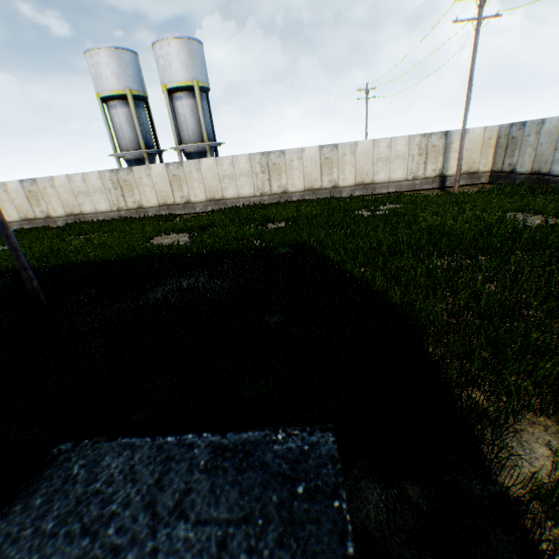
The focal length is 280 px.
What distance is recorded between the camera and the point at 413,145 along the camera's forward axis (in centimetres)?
1920

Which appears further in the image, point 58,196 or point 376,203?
point 58,196

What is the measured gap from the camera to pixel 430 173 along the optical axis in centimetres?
1989

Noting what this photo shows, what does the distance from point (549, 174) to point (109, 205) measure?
28.3 metres

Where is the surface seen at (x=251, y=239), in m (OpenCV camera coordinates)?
(-1.24, -1.73, 12.17)

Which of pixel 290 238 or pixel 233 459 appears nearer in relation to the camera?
pixel 233 459

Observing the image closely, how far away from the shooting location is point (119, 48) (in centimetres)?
2239

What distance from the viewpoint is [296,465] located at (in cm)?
260

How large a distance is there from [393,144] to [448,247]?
542 inches

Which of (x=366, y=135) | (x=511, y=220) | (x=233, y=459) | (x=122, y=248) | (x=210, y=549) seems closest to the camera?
(x=210, y=549)

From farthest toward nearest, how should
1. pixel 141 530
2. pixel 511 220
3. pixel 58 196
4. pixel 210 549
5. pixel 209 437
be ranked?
pixel 58 196 > pixel 511 220 > pixel 209 437 > pixel 141 530 > pixel 210 549

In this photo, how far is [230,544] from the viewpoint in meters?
2.11

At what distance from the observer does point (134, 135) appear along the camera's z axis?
24953 millimetres

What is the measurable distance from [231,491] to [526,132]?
2311 cm

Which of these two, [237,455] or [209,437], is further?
[209,437]

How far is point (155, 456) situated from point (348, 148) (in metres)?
20.7

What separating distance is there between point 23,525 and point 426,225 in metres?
12.2

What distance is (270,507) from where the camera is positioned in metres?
2.31

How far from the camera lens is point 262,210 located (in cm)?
1800

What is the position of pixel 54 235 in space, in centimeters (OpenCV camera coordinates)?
(-1383, -271, 1719)

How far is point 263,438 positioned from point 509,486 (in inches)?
92.4

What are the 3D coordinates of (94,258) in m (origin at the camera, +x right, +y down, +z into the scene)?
(-7.47, -0.87, 11.30)

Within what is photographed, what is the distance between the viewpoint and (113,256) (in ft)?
38.4
